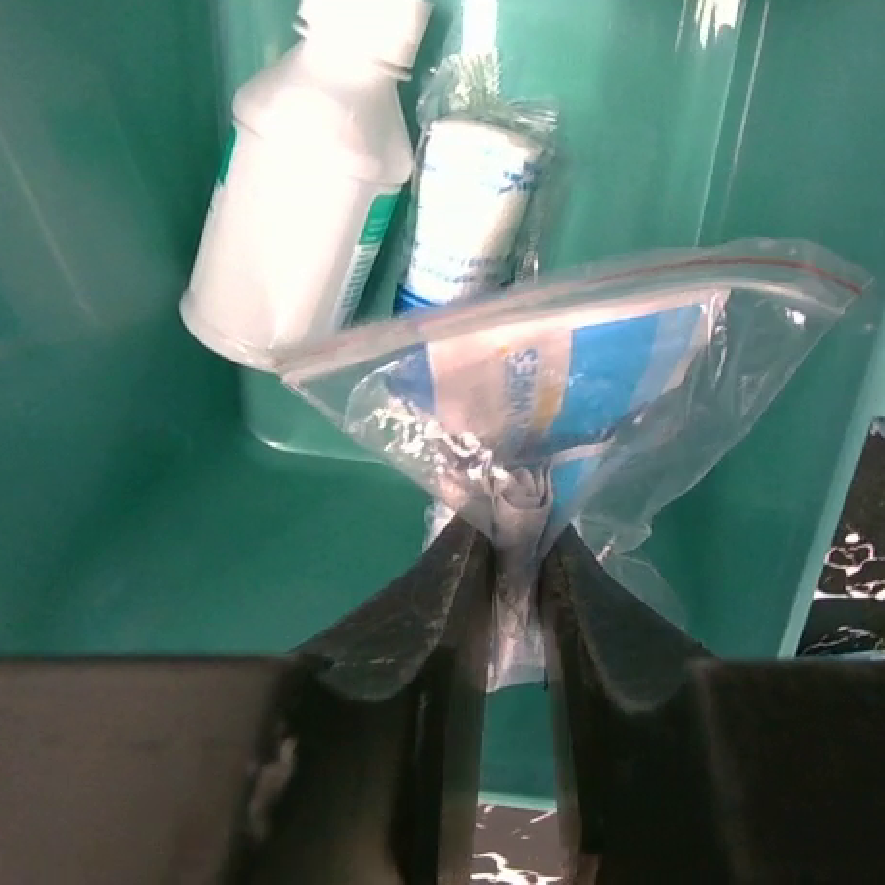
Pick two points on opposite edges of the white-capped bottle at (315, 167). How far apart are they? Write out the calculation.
True size: about 4.1 cm
Edge pixels: (228, 145), (400, 189)
Size in the image = sqrt((400 - 228)^2 + (189 - 145)^2) = 178 px
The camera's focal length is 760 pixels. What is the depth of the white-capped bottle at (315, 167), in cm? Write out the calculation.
Distance = focal length * true size / size in the image = 760 * 4.1 / 178 = 17.5 cm
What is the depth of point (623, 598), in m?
0.098
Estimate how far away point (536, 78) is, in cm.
20.6
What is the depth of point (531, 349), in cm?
12.3
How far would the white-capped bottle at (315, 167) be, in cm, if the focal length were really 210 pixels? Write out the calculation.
Distance = focal length * true size / size in the image = 210 * 4.1 / 178 = 4.8 cm
